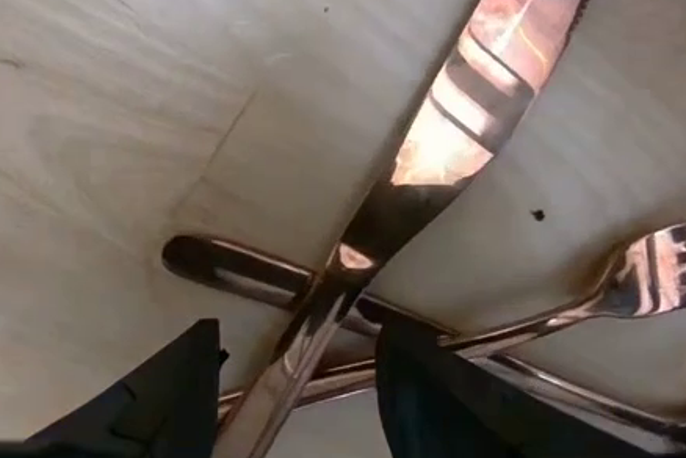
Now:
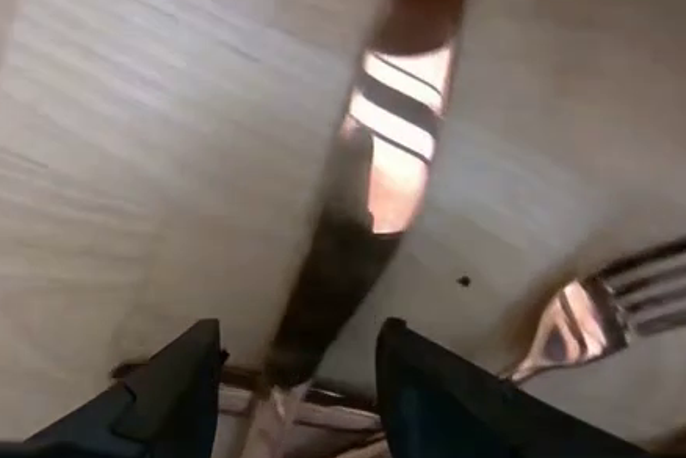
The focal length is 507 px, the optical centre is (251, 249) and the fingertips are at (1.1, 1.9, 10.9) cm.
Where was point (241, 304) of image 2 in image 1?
[312, 195]
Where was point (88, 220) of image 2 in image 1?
[170, 78]
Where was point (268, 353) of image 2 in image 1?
[327, 254]
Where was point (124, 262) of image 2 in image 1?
[200, 132]
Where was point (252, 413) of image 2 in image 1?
[296, 311]
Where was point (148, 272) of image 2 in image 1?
[222, 146]
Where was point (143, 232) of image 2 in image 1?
[225, 103]
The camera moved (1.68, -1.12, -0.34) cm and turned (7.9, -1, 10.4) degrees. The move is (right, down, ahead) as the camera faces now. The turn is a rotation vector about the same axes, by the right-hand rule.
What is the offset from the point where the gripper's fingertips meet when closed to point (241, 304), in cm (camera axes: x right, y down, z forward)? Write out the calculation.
In image 1: (312, 195)
Lens distortion: small
Without the rotation = (312, 195) rotated by (-7.9, 1, -10.4) degrees = (316, 254)
Shift in x = 316 - 241 = 75 px
Pixels from centre = 316 - 251 = 65 px
Depth = (focal length * move right - pixels from centre * move ahead) / shift = (507 * 1.68 - 65 * (-0.34)) / 75 = (851.76 - (-22.1)) / 75 = 873.86 / 75 = 11.7 cm
Right of the camera = (x - centre x) * depth / focal length = (241 - 251) * 11.7 / 507 = -0.2 cm
Down from the camera = (y - centre y) * depth / focal length = (304 - 249) * 11.7 / 507 = 1.3 cm
From the fingertips = (right, down, depth) - fingertips = (-0.2, 1.3, 11.7) - (1.1, 1.9, 10.9) = (-1.3, -0.6, 0.8) cm
Would the fingertips close on that exact spot? maybe
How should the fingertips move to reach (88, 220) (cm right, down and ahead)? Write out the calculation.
In image 1: (170, 78)
Lens distortion: small
Without the rotation = (170, 78) rotated by (-7.9, 1, -10.4) degrees = (159, 169)
Shift in x = 159 - 88 = 71 px
Pixels from centre = 159 - 251 = -92 px
Depth = (focal length * move right - pixels from centre * move ahead) / shift = (507 * 1.68 - (-92) * (-0.34)) / 71 = (851.76 - 31.28) / 71 = 820.48 / 71 = 11.6 cm
Right of the camera = (x - centre x) * depth / focal length = (88 - 251) * 11.6 / 507 = -3.7 cm
Down from the camera = (y - centre y) * depth / focal length = (220 - 249) * 11.6 / 507 = -0.7 cm
From the fingertips = (right, down, depth) - fingertips = (-3.7, -0.7, 11.6) - (1.1, 1.9, 10.9) = (-4.8, -2.6, 0.7) cm
Would the fingertips close on that exact spot? no
